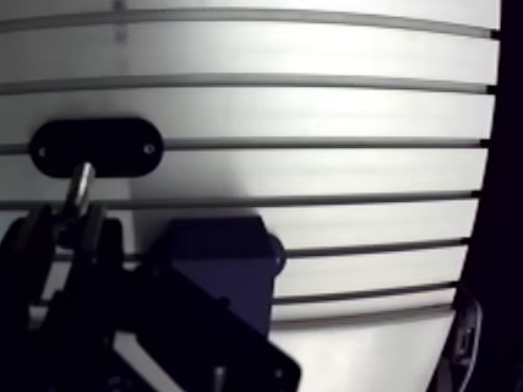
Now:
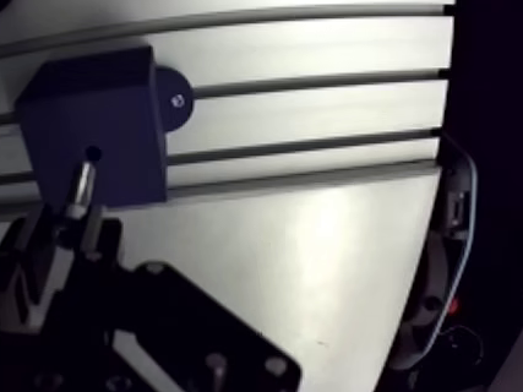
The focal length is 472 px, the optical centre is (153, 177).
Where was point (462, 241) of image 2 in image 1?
[465, 366]
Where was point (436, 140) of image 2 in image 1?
[454, 289]
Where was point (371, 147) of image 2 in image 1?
[404, 296]
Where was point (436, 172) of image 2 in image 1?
[451, 314]
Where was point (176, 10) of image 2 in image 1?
[282, 191]
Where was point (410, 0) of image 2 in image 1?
[448, 187]
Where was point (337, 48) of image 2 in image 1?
[391, 224]
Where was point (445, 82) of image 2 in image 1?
[465, 247]
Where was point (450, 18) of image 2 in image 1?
[475, 203]
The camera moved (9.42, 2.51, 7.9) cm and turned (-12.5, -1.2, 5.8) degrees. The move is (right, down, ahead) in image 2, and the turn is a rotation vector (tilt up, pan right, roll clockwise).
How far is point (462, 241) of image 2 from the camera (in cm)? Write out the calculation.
Match in image 1: (465, 366)
Lens distortion: too large to triangulate
Depth by eye ≈ 34.9 cm
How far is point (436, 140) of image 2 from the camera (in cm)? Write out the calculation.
Match in image 1: (454, 289)
Lens distortion: too large to triangulate
Depth by eye ≈ 32.7 cm
